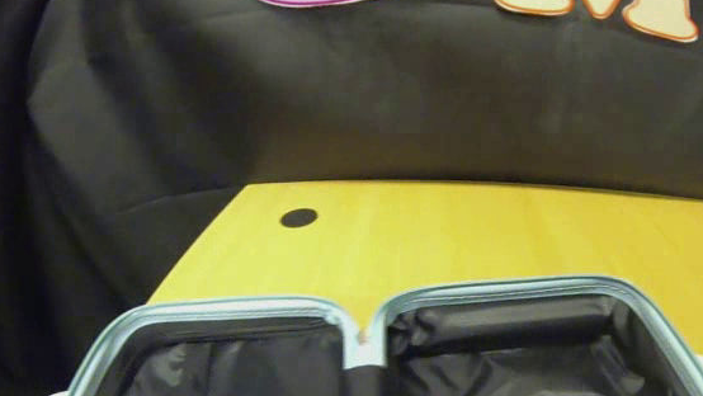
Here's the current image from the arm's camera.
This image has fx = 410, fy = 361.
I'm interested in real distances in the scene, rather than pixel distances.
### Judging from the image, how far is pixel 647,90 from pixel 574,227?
around 28.4 cm

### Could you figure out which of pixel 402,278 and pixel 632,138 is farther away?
pixel 632,138

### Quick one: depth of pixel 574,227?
around 48.6 cm

